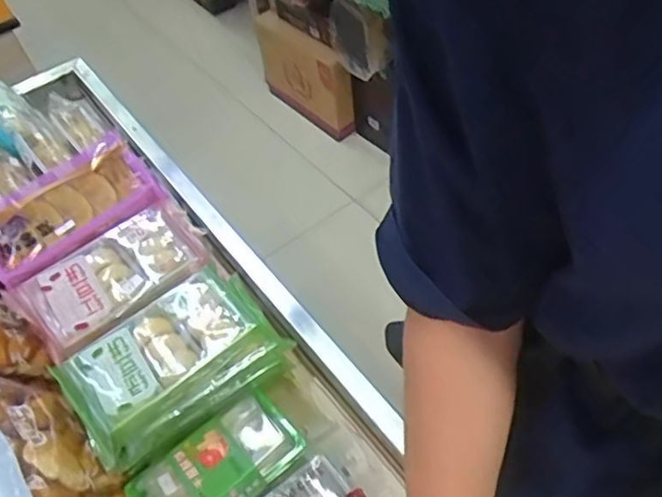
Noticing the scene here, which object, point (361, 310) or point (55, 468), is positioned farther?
point (361, 310)

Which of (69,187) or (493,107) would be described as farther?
(69,187)

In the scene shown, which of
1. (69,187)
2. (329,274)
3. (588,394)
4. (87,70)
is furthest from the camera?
(329,274)

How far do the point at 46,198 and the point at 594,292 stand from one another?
1.941 ft

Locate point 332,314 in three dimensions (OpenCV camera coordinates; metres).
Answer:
(0.004, 0.192, 1.792)

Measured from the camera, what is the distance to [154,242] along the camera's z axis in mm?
639

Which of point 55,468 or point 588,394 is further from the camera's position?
point 55,468

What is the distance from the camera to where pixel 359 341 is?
5.921 feet

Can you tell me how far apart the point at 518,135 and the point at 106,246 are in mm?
489

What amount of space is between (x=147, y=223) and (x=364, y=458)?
0.335 metres

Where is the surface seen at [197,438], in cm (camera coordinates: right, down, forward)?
(-13.1, 18.7, 61.0)

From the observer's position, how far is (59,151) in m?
0.790

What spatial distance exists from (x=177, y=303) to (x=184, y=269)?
46 millimetres

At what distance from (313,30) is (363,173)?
499 millimetres

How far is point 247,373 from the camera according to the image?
61.7 centimetres

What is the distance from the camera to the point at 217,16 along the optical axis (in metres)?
2.660

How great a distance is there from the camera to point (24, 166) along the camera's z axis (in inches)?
31.49

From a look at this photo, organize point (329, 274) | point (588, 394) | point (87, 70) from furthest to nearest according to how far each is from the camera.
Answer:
point (329, 274) > point (87, 70) > point (588, 394)

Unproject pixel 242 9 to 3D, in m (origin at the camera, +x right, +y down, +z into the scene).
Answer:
(-0.394, -1.067, 2.757)

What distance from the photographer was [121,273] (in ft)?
2.051

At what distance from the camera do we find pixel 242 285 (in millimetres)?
689

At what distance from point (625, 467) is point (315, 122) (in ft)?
6.067

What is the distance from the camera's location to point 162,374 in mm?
561
